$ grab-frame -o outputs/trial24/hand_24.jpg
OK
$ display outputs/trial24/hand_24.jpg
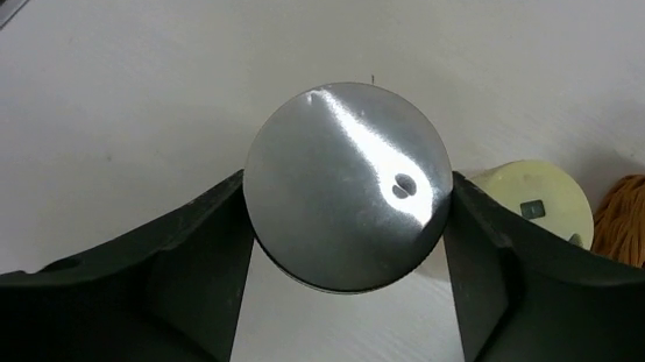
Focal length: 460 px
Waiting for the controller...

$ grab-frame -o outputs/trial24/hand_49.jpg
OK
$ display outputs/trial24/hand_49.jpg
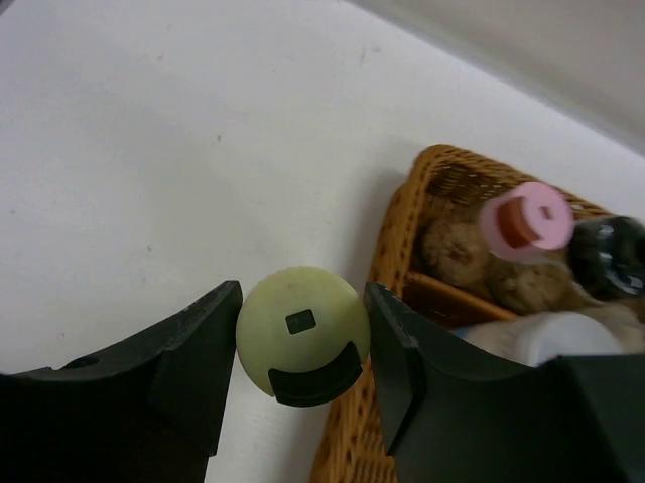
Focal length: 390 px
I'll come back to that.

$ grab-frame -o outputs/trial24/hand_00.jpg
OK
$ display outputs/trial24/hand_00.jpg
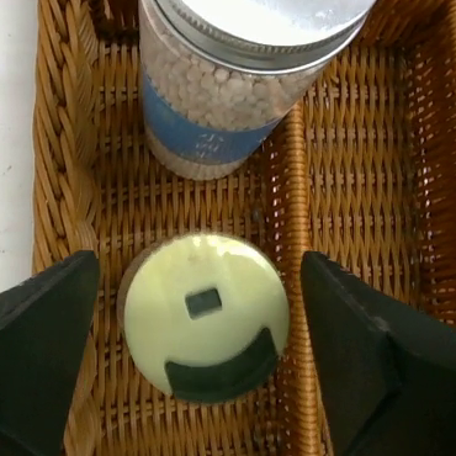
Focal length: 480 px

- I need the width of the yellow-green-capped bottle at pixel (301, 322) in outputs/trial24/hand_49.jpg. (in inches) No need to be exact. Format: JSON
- {"estimate_in": 2}
